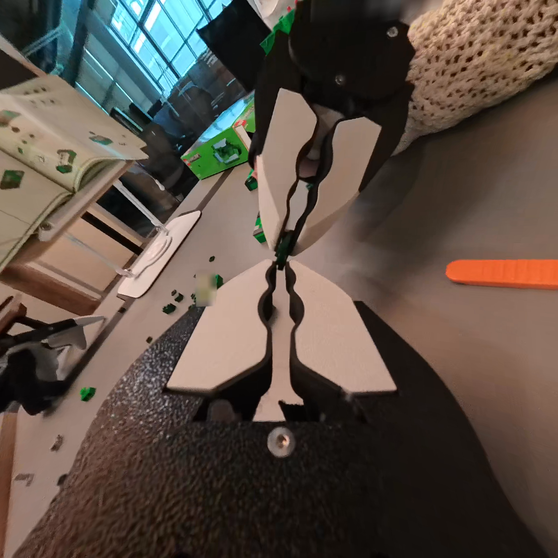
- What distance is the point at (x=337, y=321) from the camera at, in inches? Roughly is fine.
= 3
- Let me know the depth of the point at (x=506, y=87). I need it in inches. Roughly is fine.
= 7
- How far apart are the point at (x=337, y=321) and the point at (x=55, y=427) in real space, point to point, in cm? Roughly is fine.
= 47
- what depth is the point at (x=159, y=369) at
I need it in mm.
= 68
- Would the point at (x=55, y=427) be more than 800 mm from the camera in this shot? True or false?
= false
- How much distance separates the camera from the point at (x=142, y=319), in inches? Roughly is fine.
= 15
